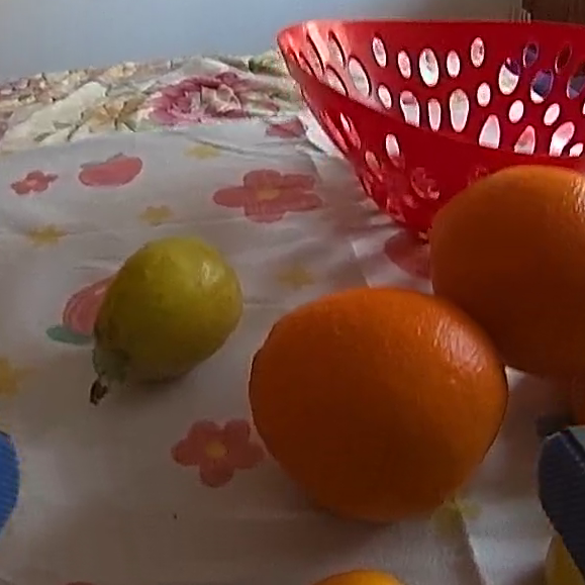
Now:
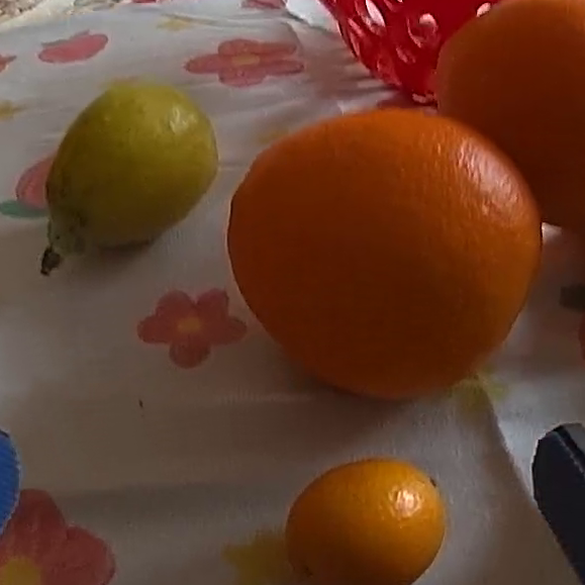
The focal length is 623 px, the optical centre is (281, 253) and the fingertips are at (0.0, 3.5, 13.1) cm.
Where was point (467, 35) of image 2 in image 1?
[454, 210]
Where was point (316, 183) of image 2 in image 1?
[318, 354]
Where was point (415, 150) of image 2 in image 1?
[400, 331]
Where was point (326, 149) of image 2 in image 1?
[328, 327]
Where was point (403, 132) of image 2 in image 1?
[391, 314]
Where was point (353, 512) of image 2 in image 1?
out of view
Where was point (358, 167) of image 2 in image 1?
[352, 344]
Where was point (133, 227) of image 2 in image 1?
[169, 364]
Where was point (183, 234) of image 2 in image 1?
[211, 369]
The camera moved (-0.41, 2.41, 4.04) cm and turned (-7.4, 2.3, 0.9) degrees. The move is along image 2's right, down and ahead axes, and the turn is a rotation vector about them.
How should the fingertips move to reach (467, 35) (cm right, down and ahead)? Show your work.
Match in image 1: (454, 210)
Lens distortion: too large to triangulate
Estimated depth: about 18.4 cm
Right of the camera: about 5.9 cm
Down from the camera: about -7.0 cm
Offset = (right, down, depth) - fingertips = (5.9, -7.0, 18.4) - (0.0, 3.5, 13.1) = (5.9, -10.5, 5.3) cm
Would the fingertips close on that exact spot? no
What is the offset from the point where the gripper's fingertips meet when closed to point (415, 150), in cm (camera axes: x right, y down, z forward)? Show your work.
Match in image 1: (400, 331)
Lens distortion: small
Without the rotation = (400, 331) rotated by (7.4, -2.3, -0.9) degrees = (374, 248)
Parallax in y = 248 - 150 = 98 px
Pixels from centre = 248 - 253 = -5 px
Depth = (focal length * move down - pixels from centre * move ahead) / parallax = (623 * 2.41 - (-5) * 4.04) / 98 = (1501.43 - (-20.2)) / 98 = 1521.63 / 98 = 15.5 cm
Right of the camera: about 3.4 cm
Down from the camera: about -2.7 cm
Offset = (right, down, depth) - fingertips = (3.4, -2.7, 15.5) - (0.0, 3.5, 13.1) = (3.4, -6.2, 2.4) cm
Would the fingertips close on that exact spot? no
